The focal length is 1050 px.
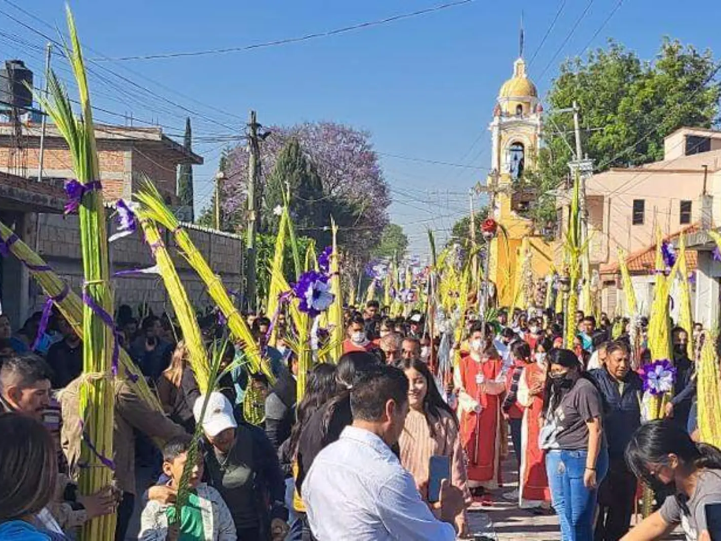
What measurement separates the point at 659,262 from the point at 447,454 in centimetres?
561

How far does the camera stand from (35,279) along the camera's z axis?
457 cm

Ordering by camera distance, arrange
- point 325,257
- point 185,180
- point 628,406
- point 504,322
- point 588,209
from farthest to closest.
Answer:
point 185,180 → point 588,209 → point 504,322 → point 325,257 → point 628,406

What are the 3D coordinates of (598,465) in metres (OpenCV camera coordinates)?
(1.52, 1.24, 6.66)

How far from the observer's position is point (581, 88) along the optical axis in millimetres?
43183

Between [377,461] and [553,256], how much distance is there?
37740mm

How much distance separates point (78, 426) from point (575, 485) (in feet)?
11.0

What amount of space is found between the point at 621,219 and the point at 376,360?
3186 cm

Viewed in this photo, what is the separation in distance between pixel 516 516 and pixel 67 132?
20.5 feet

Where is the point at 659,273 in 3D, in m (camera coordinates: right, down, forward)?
(2.72, 0.02, 9.48)

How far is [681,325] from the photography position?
11.4 m

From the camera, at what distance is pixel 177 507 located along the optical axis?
414 centimetres

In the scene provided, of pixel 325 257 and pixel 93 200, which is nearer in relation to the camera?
pixel 93 200

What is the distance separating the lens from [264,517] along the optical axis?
4.93 m

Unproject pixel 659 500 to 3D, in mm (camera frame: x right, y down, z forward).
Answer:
(1270, 978, 4428)

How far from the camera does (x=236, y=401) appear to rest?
27.7 feet

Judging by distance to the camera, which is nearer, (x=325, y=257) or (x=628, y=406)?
(x=628, y=406)

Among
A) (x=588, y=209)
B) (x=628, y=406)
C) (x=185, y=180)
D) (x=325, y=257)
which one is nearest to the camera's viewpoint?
(x=628, y=406)

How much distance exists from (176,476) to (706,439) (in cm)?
278

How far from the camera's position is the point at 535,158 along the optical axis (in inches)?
1856

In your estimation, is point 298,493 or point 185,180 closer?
point 298,493

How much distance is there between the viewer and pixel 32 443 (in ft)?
9.08

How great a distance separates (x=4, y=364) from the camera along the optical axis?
452 centimetres
